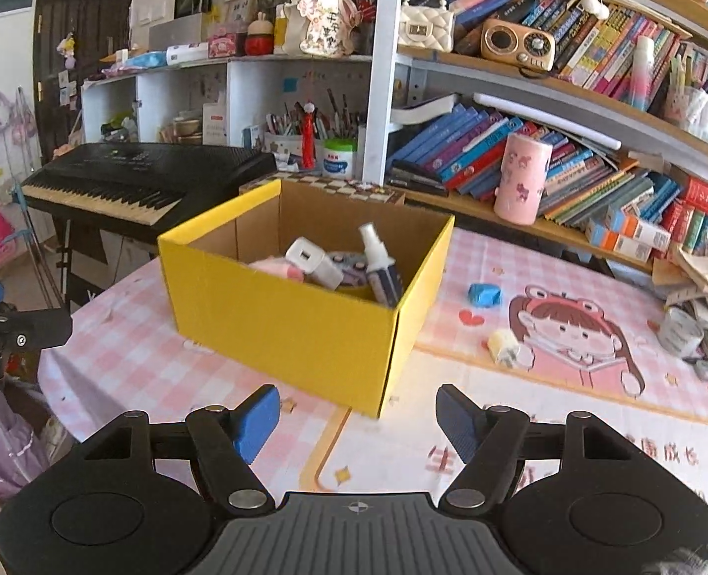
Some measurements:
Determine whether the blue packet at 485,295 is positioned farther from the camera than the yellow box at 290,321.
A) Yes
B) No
A
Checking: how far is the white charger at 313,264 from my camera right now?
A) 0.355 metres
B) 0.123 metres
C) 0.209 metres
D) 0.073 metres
A
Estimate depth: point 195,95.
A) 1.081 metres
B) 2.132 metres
A
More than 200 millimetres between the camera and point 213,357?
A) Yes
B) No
A
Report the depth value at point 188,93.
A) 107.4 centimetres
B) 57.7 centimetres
A
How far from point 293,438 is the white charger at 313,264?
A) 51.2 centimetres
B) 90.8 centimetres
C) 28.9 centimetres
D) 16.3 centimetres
D
